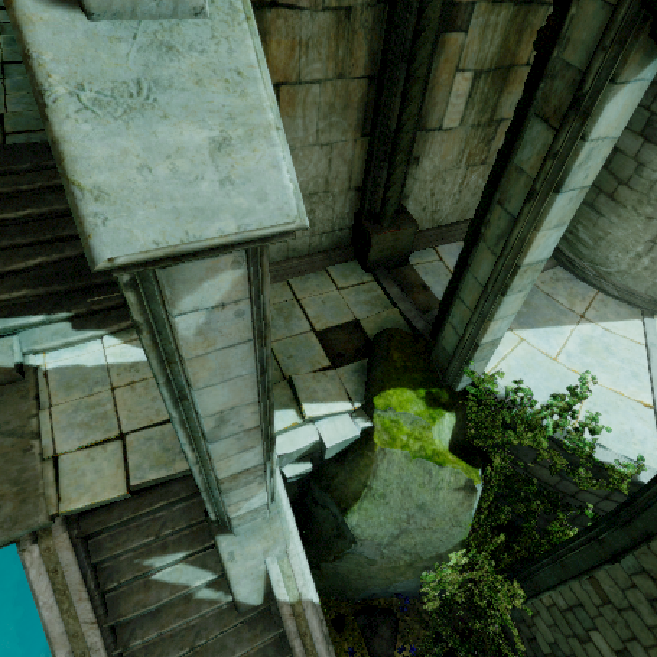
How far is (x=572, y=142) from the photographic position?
4.23 meters

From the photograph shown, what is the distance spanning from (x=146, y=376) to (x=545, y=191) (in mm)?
5978

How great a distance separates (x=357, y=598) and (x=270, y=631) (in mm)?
2305

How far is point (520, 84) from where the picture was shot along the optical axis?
26.2ft

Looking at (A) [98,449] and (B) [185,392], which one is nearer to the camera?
(B) [185,392]

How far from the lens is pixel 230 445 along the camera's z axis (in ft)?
14.1

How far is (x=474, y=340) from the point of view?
6.51m

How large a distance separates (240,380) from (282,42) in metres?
4.68

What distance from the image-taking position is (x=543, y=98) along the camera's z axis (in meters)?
4.26

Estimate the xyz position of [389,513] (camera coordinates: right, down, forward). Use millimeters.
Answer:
(976, 2909, 7159)

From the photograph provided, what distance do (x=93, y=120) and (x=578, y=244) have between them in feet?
32.6

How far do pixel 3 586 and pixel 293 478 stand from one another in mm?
7474

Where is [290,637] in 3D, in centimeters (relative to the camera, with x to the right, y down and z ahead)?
(-50, 436, 649)

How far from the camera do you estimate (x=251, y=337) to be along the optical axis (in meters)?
3.28

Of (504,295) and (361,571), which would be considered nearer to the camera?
(504,295)

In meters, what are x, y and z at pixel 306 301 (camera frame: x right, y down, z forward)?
(-0.36, -0.48, 8.39)

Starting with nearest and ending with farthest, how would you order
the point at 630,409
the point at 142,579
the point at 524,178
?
1. the point at 524,178
2. the point at 142,579
3. the point at 630,409

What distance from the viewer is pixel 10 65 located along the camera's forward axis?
10961mm

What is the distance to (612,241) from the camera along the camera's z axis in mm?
8902

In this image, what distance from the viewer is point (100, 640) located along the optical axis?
229 inches

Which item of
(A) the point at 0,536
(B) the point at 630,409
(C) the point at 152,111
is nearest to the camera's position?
(C) the point at 152,111

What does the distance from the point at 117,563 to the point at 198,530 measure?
1040 millimetres

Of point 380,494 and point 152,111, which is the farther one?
point 380,494
